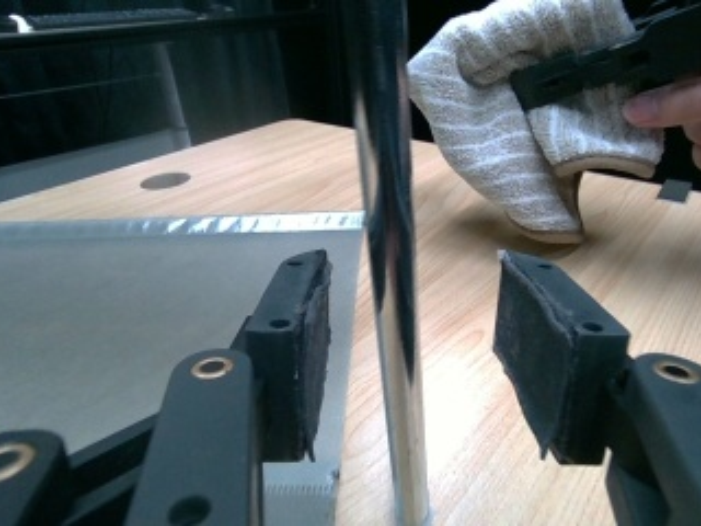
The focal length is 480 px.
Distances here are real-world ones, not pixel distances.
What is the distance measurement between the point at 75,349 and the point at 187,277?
0.082 metres

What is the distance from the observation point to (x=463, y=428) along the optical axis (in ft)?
0.659

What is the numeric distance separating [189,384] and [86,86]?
1.885 meters

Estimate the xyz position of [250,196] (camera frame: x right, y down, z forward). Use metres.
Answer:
(-0.092, -0.062, 0.446)

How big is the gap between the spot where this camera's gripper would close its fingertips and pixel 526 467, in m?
0.115

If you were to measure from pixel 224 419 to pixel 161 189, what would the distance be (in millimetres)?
457

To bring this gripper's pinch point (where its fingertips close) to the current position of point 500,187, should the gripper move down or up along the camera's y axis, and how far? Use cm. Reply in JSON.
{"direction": "up", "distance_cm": 5.5}

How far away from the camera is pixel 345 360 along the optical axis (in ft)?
0.797

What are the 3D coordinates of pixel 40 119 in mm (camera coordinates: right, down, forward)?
(-1014, -470, 1580)

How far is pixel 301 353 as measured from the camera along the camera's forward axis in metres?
0.077

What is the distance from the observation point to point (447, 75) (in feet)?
0.947

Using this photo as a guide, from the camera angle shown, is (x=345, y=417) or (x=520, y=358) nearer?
(x=520, y=358)

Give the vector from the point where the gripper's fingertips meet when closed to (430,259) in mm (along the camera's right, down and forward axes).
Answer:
(40, -9, 214)

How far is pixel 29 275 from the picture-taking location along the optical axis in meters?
0.340

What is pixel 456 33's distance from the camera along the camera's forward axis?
0.282 meters

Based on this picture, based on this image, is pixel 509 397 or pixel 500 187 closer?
pixel 509 397

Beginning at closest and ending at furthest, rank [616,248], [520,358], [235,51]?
[520,358]
[616,248]
[235,51]

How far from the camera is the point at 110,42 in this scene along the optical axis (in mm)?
1148

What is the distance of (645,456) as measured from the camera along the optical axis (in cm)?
6.2

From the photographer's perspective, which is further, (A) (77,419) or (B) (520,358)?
(A) (77,419)

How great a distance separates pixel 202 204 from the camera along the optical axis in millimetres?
435

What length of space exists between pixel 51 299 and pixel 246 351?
0.972 ft

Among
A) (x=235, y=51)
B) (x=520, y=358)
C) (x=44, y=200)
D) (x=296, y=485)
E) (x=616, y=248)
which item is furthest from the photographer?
(x=235, y=51)

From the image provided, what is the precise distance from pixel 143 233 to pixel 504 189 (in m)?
0.281

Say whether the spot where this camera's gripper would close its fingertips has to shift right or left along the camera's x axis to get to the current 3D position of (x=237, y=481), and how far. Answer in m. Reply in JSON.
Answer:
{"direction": "left", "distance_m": 0.027}

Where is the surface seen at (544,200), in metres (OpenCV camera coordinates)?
(0.124, -0.040, 0.299)

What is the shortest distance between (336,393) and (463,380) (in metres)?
0.061
